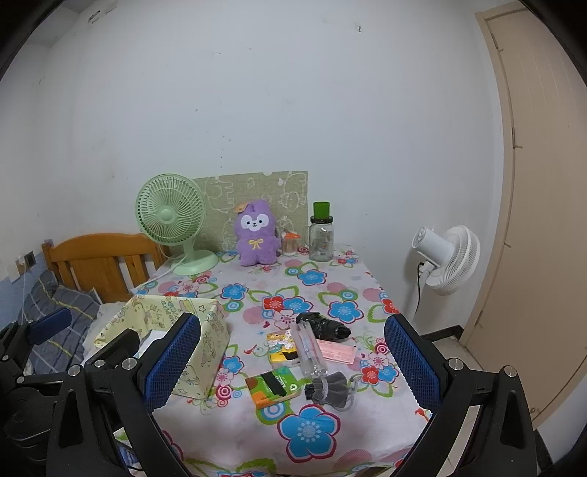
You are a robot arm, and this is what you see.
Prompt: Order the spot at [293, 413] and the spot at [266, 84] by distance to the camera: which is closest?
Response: spot at [293, 413]

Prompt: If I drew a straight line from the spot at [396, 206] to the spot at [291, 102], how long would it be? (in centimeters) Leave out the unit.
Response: 56.4

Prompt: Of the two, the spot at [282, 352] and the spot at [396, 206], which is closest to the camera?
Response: spot at [282, 352]

